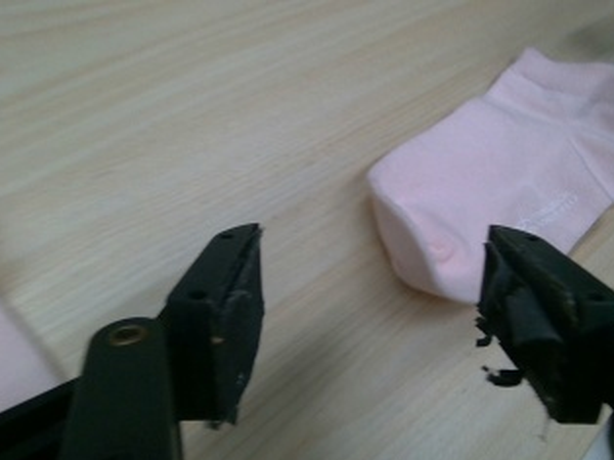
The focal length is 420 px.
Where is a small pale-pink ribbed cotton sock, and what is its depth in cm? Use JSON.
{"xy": [532, 159], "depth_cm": 20.5}
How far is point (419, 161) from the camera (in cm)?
17.5
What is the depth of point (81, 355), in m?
0.122
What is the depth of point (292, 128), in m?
0.177
